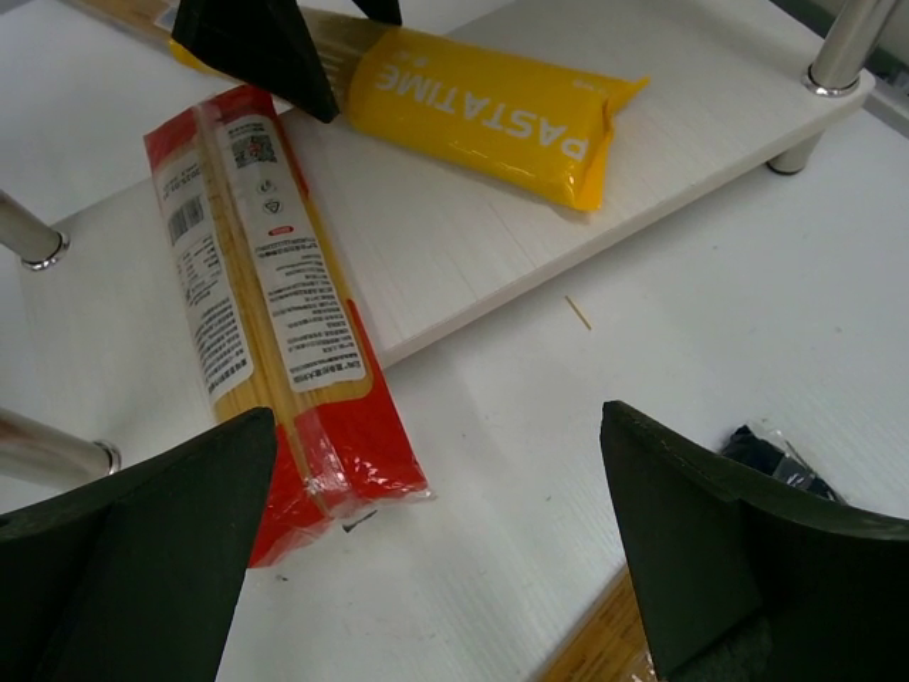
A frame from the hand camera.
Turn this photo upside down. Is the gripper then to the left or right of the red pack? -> left
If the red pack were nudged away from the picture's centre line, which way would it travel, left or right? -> left
